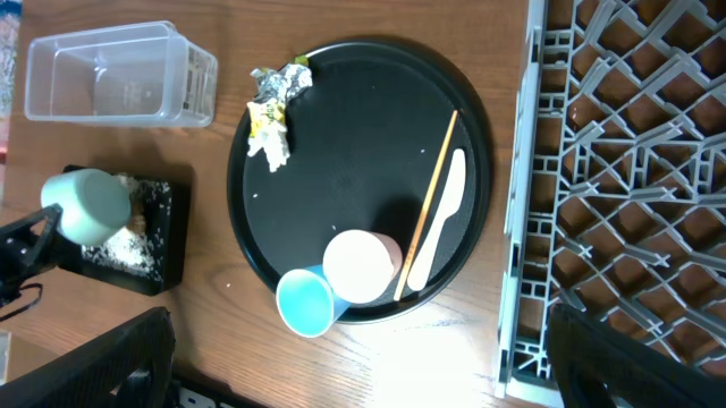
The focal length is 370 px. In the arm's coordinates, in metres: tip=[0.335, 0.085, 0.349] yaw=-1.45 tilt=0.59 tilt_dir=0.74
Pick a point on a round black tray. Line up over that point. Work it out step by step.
Round black tray: at (366, 119)
Going straight down, the gripper lands at: (472, 245)
Error right in the image ≈ -0.130 m
Error up in the image ≈ 0.158 m
Image right, in the arm's axes = (cos(yaw), sin(yaw)) = (cos(-1.45), sin(-1.45)) = (0.121, -0.993)
Image up, in the arm's axes = (-sin(yaw), cos(yaw)) = (0.993, 0.121)
Move = error right × image right + error up × image up = -0.130 × (0.121, -0.993) + 0.158 × (0.993, 0.121) = (0.141, 0.148) m
Goal = tip + move = (0.335, 0.085) + (0.141, 0.148) = (0.476, 0.233) m
Distance to move = √(0.141² + 0.148²) = 0.204 m
Lined up to begin with (within 0.02 m)? 0.204 ≥ 0.02, so no
